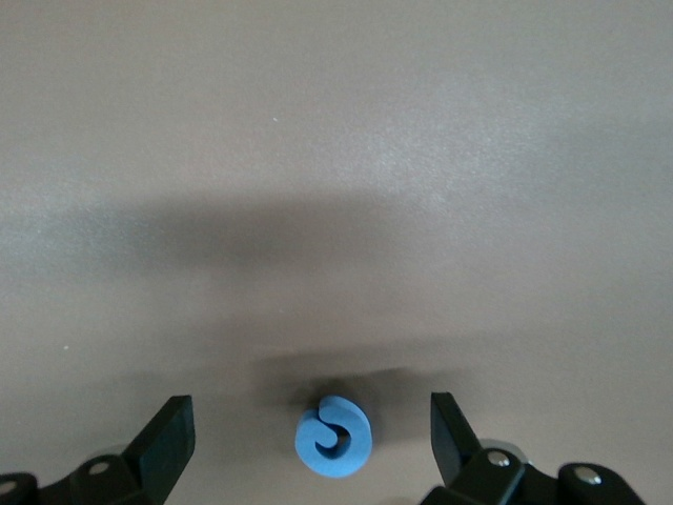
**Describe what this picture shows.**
A small blue curved object shaped like an S or a 5 lies on a plain greyish surface between the two black fingers of a gripper.

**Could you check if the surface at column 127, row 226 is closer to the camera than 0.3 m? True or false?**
true

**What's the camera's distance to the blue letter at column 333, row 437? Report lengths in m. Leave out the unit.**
0.169

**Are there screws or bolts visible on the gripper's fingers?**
Yes, round metal fasteners can be seen on the black fingers.

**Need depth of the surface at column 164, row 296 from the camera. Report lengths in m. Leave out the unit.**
0.169

